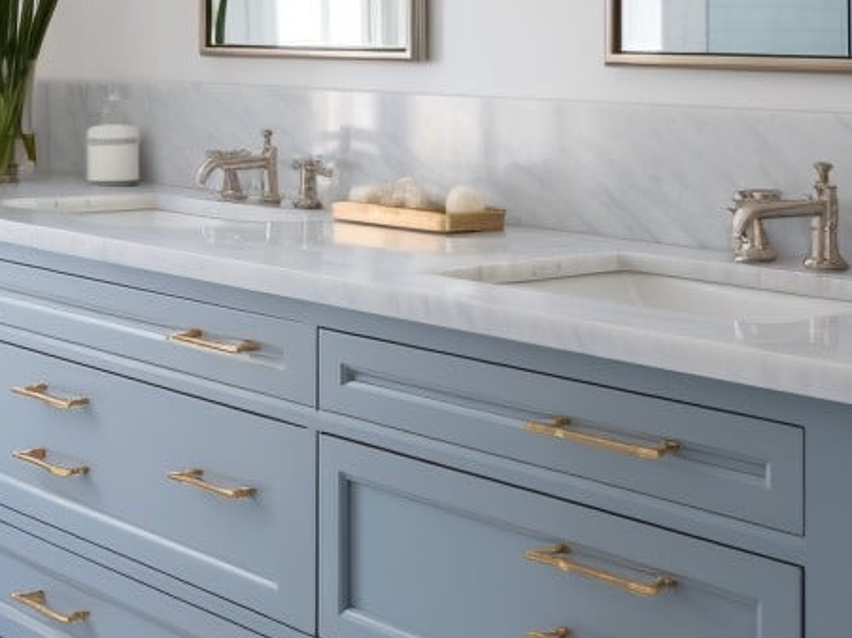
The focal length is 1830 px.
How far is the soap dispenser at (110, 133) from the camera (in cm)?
368.6
